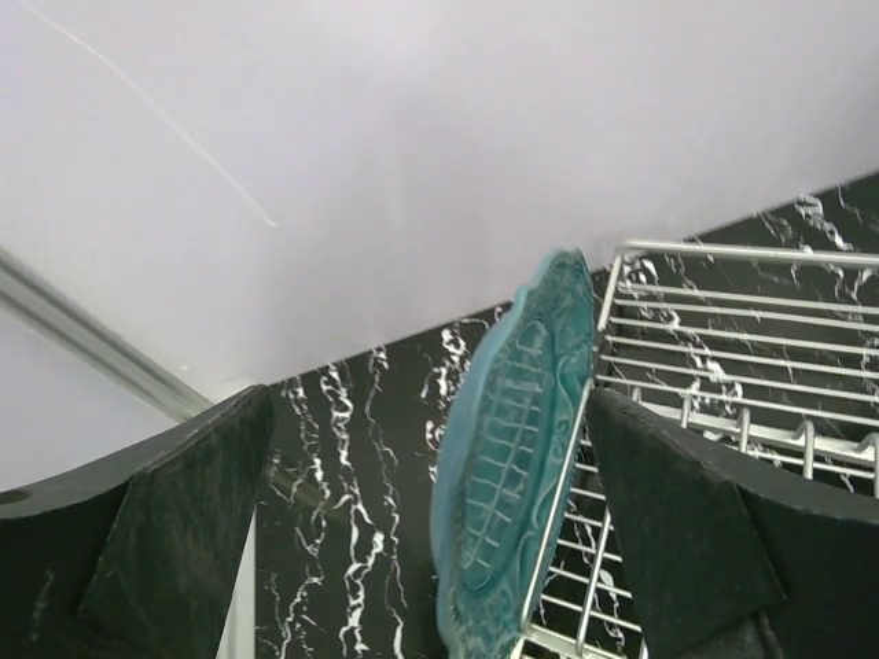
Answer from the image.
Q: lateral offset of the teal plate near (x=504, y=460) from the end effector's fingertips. right 3.2cm
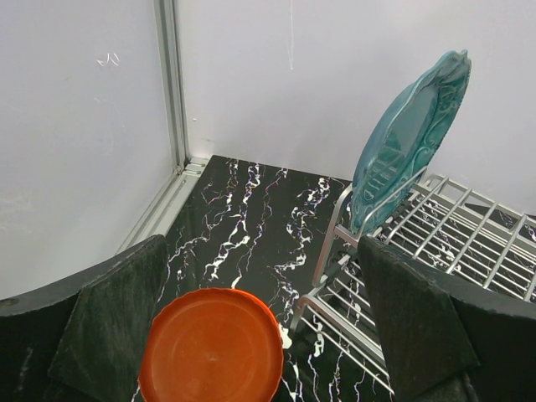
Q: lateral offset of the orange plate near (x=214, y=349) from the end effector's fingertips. left 6.9cm
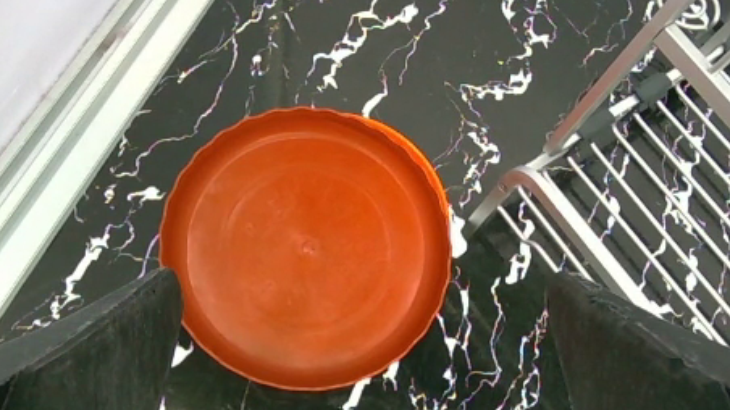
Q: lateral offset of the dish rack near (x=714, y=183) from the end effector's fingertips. right 26.9cm
